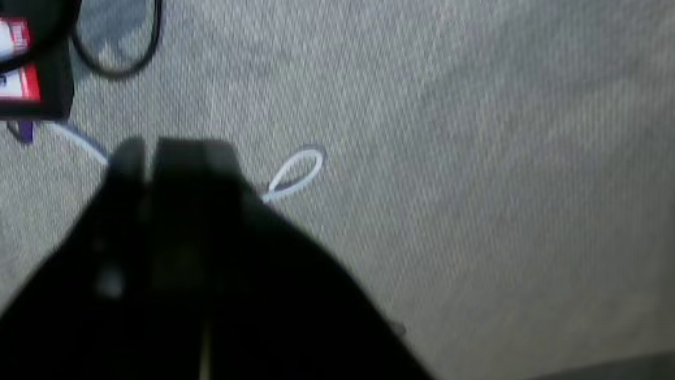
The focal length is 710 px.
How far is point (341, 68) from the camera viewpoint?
56.6 centimetres

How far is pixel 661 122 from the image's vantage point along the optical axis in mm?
657

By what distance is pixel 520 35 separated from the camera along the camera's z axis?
22.95 inches

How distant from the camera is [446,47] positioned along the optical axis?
22.66 inches
